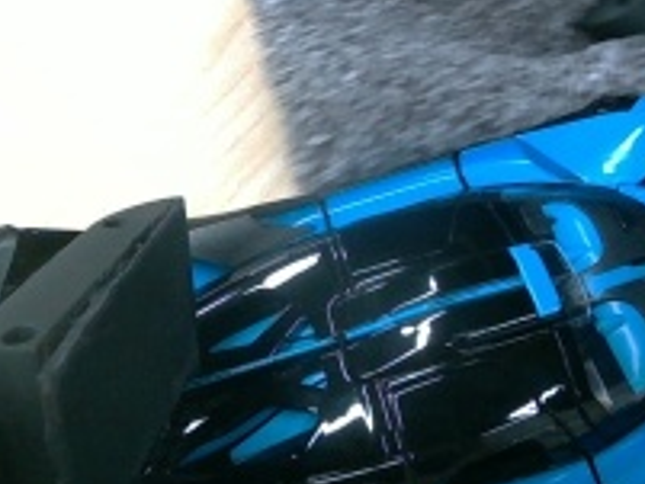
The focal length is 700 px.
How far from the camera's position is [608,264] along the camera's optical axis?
107 mm

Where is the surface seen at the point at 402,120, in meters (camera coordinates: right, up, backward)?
(0.016, 0.025, -0.138)

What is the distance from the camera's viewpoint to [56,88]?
0.557 ft

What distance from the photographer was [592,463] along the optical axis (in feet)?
0.320

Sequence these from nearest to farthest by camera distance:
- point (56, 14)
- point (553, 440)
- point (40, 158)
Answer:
1. point (553, 440)
2. point (40, 158)
3. point (56, 14)

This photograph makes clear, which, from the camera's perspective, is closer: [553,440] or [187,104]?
[553,440]

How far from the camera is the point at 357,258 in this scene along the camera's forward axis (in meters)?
0.110

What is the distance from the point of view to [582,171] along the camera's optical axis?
119 millimetres

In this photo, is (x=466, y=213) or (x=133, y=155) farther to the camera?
(x=133, y=155)

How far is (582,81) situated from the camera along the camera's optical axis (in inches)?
5.38

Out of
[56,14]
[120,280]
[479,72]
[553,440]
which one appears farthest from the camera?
[56,14]

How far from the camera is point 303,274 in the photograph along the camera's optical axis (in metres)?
0.110

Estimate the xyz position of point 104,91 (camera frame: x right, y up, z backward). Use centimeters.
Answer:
(-5.1, 3.6, -16.8)

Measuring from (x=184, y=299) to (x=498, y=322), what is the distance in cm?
4.5

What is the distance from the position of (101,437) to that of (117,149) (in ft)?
0.335

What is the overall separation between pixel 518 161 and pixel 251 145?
6.3cm

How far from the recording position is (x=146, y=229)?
82 mm

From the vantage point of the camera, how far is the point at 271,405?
0.327 ft

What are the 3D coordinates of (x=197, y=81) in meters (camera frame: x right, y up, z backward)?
(-0.029, 0.038, -0.167)

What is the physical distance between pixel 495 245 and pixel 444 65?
4.8cm

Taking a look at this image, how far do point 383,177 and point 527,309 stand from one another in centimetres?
3.6

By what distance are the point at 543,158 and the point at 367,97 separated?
3.9 centimetres

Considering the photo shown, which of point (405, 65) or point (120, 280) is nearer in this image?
point (120, 280)
